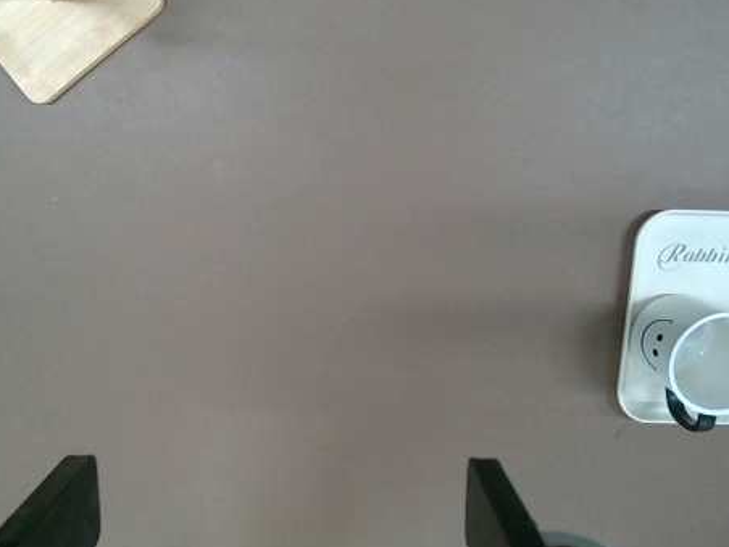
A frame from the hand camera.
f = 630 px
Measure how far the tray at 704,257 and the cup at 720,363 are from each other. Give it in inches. 4.1
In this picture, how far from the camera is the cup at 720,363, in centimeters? 62.9
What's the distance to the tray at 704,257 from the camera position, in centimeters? 64.3
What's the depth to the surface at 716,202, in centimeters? 63.4
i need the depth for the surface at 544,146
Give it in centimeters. 61.1
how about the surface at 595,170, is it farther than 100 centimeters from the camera Nope.
